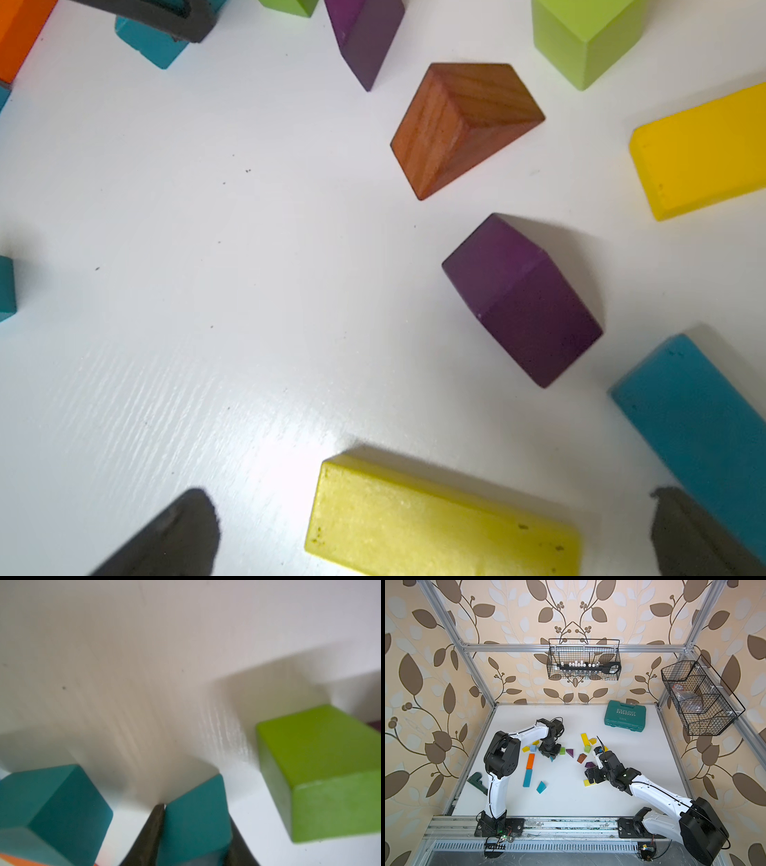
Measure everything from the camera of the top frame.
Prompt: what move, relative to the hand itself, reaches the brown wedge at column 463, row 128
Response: Right by 12 mm, then up by 52 mm, then forward by 101 mm

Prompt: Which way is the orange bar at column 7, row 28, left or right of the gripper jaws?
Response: Left

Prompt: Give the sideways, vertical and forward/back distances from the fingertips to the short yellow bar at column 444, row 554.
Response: Right by 5 mm, then down by 60 mm, then forward by 31 mm

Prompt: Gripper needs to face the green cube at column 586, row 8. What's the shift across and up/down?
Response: Right by 54 mm, then up by 87 mm

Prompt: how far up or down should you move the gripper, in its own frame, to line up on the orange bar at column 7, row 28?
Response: Up by 77 mm

